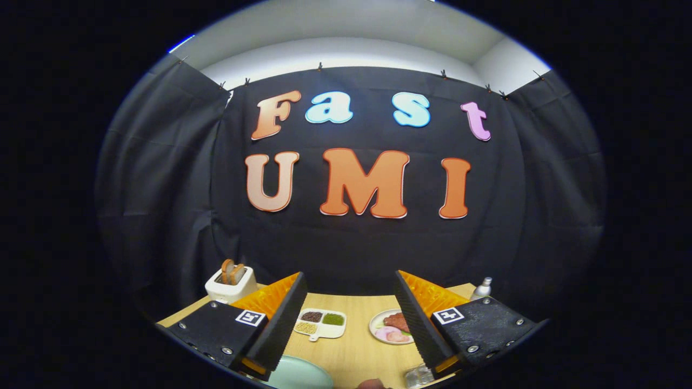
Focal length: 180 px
(1) Is point <206, 248> nearer to the point the photo was taken from than point <485, 278>?
Solution: no
(2) Where along the depth axis is point <379, 280>, counting from the camera?
Solution: roughly 29.7 inches
(3) Give the depth of the white divided dish located at <320, 323> relative to the camera.
Solution: roughly 17.5 inches
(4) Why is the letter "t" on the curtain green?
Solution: It isn't green; it's pinkish purple.
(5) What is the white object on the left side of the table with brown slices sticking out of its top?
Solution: It is a toaster with bread in it.
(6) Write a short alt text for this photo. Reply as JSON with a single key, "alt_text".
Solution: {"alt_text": "Fisheye view of a gripper over a wooden table with food and dishes, in front of a black curtain with colourful letters."}
